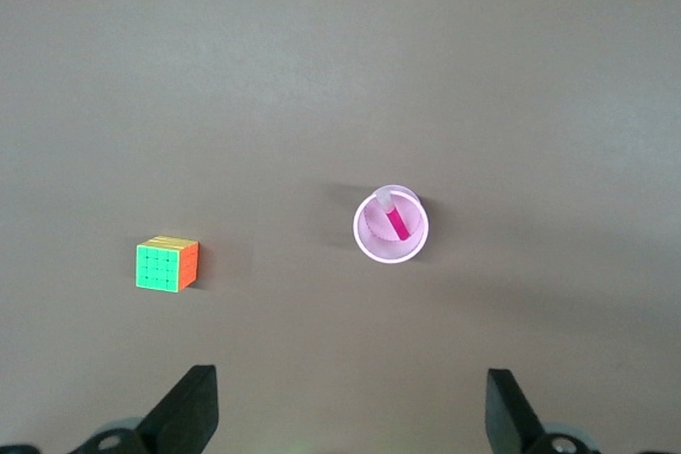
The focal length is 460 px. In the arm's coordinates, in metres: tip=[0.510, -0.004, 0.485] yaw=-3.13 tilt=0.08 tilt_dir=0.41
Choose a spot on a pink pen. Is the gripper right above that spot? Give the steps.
Pink pen: at (384, 195)
Where the gripper would land: (397, 230)
Gap right in the image: about -0.014 m
Gap up in the image: about 0.050 m
Image right, in the arm's axes = (cos(yaw), sin(yaw)) = (cos(-3.13), sin(-3.13)) = (-1.000, -0.012)
Image up, in the arm's axes = (-sin(yaw), cos(yaw)) = (0.012, -1.000)
Move = gap right * image right + gap up * image up = -0.014 * (-1.000, -0.012) + 0.050 * (0.012, -1.000) = (0.015, -0.050) m
Goal = tip + move = (0.510, -0.004) + (0.015, -0.050) = (0.525, -0.054) m
Distance to move = sqrt(0.015^2 + (-0.050)^2) = 0.052 m
Lined up (within 0.02 m)? 0.052 >= 0.02, so no
